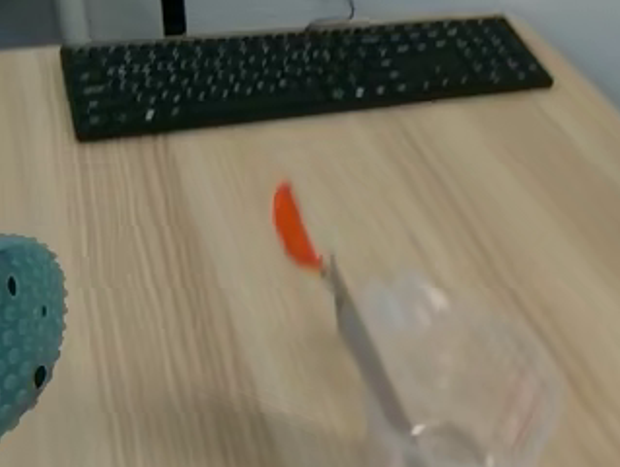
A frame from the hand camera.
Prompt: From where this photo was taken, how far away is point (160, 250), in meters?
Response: Point (160, 250) sits about 0.519 m away.

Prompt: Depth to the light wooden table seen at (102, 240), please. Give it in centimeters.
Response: Its depth is about 52.5 cm.

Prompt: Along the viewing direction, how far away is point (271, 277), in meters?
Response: Somewhere near 0.502 m.

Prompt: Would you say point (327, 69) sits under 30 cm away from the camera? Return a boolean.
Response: False

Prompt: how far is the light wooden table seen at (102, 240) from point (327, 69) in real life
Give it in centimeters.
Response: 25.2 cm or so.

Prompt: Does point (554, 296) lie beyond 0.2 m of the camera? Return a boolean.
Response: True

